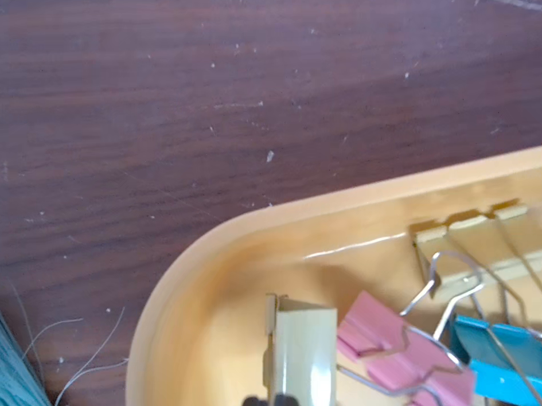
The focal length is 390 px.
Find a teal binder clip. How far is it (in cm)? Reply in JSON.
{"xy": [478, 336], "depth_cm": 16.6}
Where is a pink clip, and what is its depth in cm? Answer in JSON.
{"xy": [405, 362], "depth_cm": 15.6}
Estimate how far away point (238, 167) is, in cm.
18.5
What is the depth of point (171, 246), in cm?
18.1
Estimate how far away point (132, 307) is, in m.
0.178
